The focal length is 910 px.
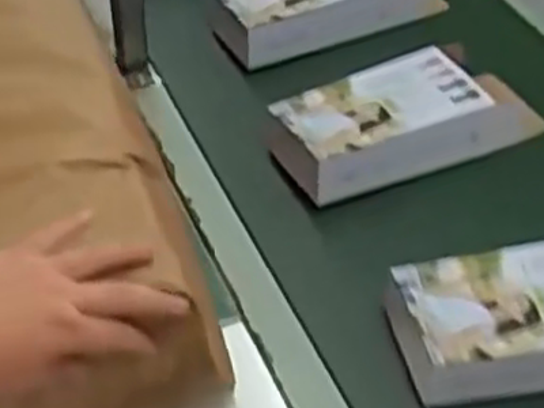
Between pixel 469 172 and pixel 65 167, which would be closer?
pixel 65 167

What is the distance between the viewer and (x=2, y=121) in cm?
69.7

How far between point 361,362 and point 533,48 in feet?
1.210

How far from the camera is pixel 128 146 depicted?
0.666m

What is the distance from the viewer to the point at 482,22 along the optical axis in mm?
988

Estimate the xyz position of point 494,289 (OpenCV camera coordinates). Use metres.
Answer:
(0.163, 0.064, 0.713)

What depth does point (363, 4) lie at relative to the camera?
97.5 centimetres

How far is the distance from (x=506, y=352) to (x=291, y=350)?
158 mm

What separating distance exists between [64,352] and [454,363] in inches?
11.41

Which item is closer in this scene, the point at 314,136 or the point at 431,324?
the point at 431,324

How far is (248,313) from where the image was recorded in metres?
0.755

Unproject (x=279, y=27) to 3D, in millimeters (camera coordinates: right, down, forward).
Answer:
(6, -181, 949)

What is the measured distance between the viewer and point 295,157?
2.776 ft

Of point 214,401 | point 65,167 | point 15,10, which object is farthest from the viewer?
point 15,10

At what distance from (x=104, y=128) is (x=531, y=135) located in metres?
0.419

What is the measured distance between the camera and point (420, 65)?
87.5 centimetres

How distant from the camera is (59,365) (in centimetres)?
54.9

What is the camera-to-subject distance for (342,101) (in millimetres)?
846

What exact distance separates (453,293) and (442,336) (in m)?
0.035

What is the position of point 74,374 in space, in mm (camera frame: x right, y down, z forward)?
(-124, 107, 559)

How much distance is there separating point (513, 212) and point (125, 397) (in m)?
0.369

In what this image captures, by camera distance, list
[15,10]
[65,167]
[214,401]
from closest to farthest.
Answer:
[65,167] < [214,401] < [15,10]

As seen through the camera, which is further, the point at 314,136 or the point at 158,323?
the point at 314,136
